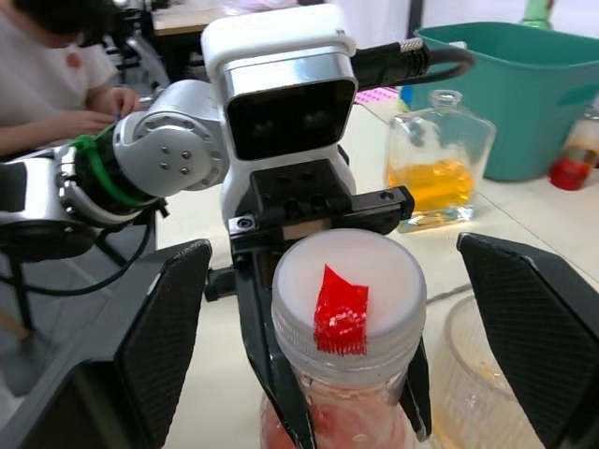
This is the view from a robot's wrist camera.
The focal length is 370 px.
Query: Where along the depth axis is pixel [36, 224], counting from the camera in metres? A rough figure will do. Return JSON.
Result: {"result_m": 0.25}
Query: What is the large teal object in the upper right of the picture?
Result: A plastic bin
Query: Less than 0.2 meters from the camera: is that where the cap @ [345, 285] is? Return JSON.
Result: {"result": true}
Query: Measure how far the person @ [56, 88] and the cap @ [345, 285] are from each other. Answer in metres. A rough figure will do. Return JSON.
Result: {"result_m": 1.09}
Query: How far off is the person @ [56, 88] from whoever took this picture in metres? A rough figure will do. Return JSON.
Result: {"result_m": 0.91}
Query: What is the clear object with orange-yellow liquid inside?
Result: A glass bottle
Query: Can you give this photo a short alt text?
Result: A robot arm grips a jar with a white lid and red tape at a table with other containers.
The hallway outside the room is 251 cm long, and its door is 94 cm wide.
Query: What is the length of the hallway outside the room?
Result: 251 cm
